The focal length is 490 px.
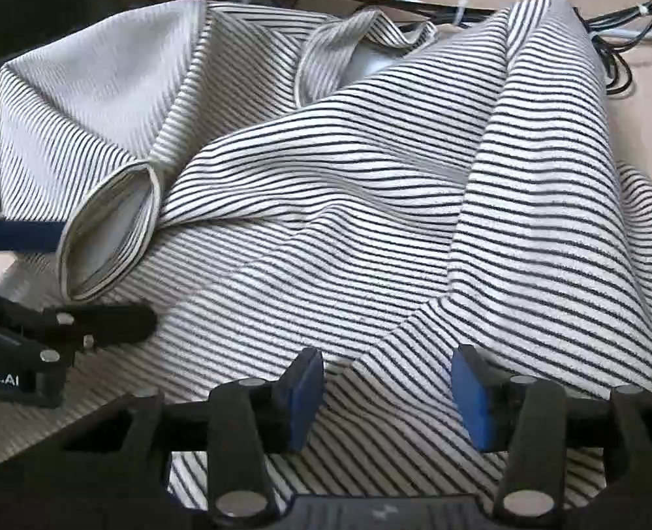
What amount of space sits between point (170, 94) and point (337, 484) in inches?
8.84

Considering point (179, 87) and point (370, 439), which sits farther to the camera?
point (179, 87)

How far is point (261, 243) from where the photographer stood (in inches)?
9.11

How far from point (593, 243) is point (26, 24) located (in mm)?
441

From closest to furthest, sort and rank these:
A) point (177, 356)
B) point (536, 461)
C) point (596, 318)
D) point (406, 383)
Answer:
point (536, 461)
point (596, 318)
point (406, 383)
point (177, 356)

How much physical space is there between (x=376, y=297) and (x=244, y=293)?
0.177ft

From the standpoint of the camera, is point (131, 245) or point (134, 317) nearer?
point (134, 317)

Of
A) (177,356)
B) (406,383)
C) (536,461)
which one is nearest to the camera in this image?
(536,461)

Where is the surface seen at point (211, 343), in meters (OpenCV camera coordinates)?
(-0.044, 0.030, 0.184)

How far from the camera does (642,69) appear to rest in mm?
296

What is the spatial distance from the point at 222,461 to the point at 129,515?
0.02m

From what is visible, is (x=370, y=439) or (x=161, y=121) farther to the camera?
(x=161, y=121)

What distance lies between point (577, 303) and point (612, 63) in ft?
0.94

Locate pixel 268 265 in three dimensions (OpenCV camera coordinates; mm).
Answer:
(-24, 0, 202)

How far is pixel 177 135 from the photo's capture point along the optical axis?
0.837 ft

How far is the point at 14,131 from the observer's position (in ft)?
0.77

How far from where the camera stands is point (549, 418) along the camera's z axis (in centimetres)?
7.6

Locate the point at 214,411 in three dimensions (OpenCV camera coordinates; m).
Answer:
(-0.021, 0.027, 0.086)

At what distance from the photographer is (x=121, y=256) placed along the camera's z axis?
0.24 meters

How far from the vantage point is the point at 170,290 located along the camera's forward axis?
0.748 ft

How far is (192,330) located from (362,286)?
0.230ft

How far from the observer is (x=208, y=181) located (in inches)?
9.94

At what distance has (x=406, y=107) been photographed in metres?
0.22
